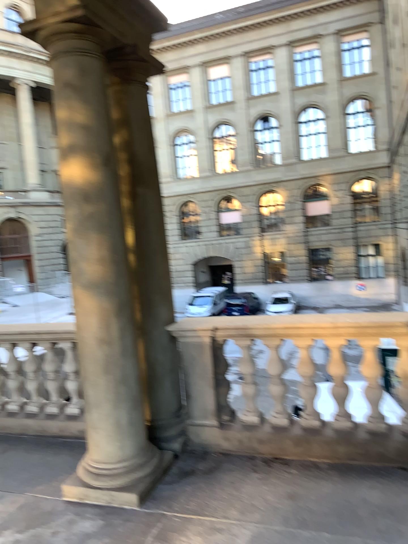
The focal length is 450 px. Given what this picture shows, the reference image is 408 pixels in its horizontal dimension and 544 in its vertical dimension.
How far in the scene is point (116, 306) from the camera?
9.82ft

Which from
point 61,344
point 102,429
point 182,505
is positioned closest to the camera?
point 182,505

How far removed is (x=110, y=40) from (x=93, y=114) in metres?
0.57

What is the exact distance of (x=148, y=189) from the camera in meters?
3.56

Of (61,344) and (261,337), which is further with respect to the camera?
(61,344)

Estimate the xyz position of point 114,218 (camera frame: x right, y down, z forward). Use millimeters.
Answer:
(-588, -314, 3000)

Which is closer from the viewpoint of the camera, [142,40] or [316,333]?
[316,333]

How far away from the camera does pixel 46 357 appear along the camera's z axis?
13.4ft

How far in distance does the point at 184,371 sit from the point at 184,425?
432mm

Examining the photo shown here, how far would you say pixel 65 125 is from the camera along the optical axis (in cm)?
291

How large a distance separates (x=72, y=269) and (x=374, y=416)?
7.66 feet

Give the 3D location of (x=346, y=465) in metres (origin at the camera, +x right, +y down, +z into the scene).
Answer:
(0.99, 1.38, 3.11)

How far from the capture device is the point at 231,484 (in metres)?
2.98

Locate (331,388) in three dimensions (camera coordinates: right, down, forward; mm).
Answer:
(936, 896, 3285)

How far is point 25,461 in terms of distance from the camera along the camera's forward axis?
3611 mm

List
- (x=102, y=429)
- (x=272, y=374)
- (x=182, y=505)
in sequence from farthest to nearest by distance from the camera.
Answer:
(x=272, y=374), (x=102, y=429), (x=182, y=505)

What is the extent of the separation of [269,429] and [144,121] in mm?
2601

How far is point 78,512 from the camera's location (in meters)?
2.83

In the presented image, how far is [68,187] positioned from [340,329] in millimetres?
2075

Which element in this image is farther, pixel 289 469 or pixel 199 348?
pixel 199 348

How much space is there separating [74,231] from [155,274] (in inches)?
33.8

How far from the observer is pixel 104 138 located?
2.97 meters

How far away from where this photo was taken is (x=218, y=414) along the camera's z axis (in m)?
3.58
